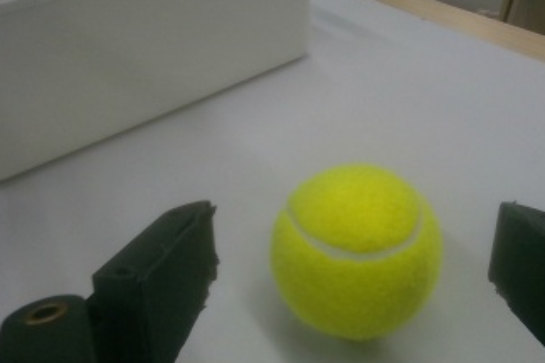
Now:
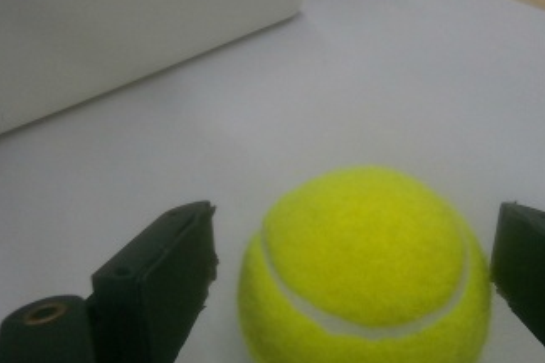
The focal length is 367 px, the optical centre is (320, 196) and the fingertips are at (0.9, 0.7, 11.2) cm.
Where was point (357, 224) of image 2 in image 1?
[349, 193]
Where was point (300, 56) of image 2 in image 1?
[307, 89]
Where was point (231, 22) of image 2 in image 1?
[251, 63]
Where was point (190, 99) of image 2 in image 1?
[218, 124]
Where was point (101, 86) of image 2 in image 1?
[146, 115]
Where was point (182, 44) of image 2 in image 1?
[212, 80]
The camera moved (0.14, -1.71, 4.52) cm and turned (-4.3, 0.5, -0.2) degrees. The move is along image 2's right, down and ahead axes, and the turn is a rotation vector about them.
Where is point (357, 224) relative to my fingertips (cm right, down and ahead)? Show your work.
Match in image 1: (349, 193)
Lens distortion: small
With the camera's turn undone = (349, 193) rotated by (4.3, -0.5, 0.2) degrees = (346, 165)
Parallax in y = 165 - 224 = -59 px
Pixels from centre = 165 - 196 = -31 px
Depth = (focal length * move down - pixels from centre * move ahead) / parallax = (367 * (-1.71) - (-31) * 4.52) / (-59) = (-627.57 - (-140.12)) / (-59) = -487.45 / (-59) = 8.3 cm
Right of the camera = (x - centre x) * depth / focal length = (357 - 320) * 8.3 / 367 = 0.8 cm
Down from the camera = (y - centre y) * depth / focal length = (224 - 196) * 8.3 / 367 = 0.6 cm
Offset = (right, down, depth) - fingertips = (0.8, 0.6, 8.3) - (0.9, 0.7, 11.2) = (-0.1, -0.1, -2.9) cm
Is that point where the fingertips would close? maybe
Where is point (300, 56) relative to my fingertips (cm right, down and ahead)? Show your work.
Match in image 1: (307, 89)
Lens distortion: small
With the camera's turn undone = (307, 89) rotated by (4.3, -0.5, 0.2) degrees = (304, 58)
Parallax in x = 304 - 300 = 4 px, too small to triangulate
Depth ~ 23.8 cm
Right of the camera = (x - centre x) * depth / focal length = (300 - 320) * 23.8 / 367 = -1.3 cm
Down from the camera = (y - centre y) * depth / focal length = (56 - 196) * 23.8 / 367 = -9.1 cm
Offset = (right, down, depth) - fingertips = (-1.3, -9.1, 23.8) - (0.9, 0.7, 11.2) = (-2.2, -9.8, 12.6) cm
Is that point where the fingertips would close? no
